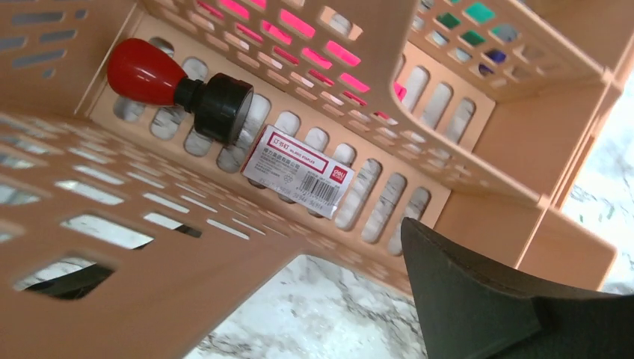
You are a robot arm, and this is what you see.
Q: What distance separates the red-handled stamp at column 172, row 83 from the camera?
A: About 19.5 cm.
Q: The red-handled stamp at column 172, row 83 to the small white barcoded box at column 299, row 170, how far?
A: They're about 9.7 cm apart.
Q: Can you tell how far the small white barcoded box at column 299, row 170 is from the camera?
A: Roughly 22.9 cm.
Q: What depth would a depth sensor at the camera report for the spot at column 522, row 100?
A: Somewhere near 24.3 cm.
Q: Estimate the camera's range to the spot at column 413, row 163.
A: About 24.2 cm from the camera.
